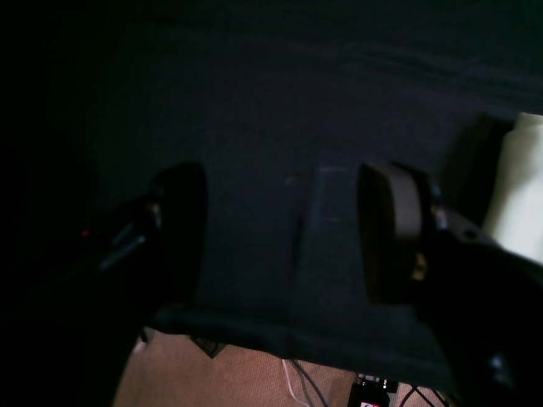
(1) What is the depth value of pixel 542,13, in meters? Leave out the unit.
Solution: 0.245
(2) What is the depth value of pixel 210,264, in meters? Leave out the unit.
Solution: 0.266
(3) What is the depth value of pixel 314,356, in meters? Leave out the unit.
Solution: 0.260
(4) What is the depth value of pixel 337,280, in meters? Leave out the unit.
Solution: 0.258
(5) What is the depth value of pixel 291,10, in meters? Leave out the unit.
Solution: 0.261
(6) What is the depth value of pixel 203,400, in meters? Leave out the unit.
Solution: 1.023
